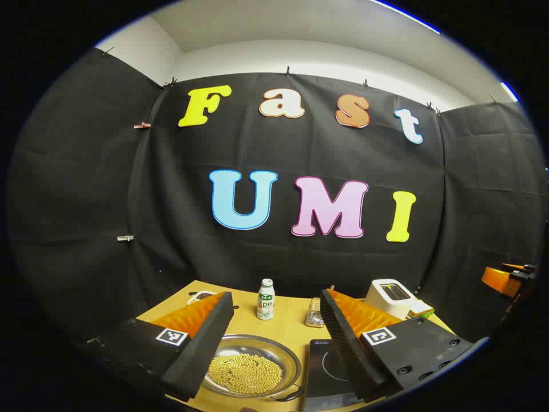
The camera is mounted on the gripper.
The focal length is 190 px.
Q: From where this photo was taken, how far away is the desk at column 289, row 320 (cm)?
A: 58.0
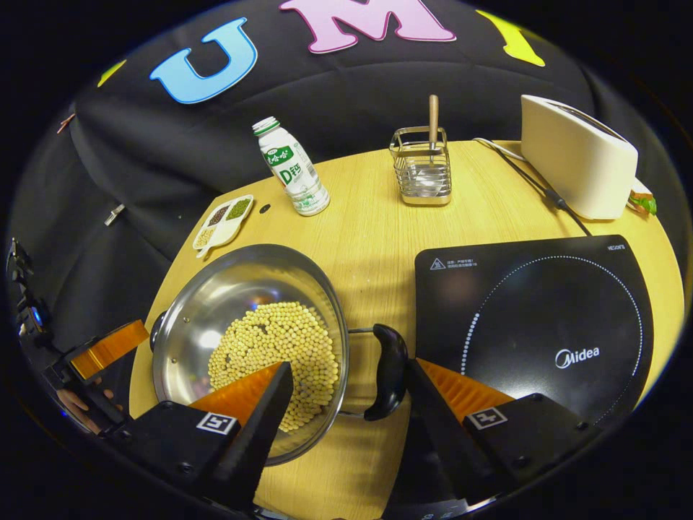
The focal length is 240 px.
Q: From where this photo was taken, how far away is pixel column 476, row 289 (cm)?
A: 17.4
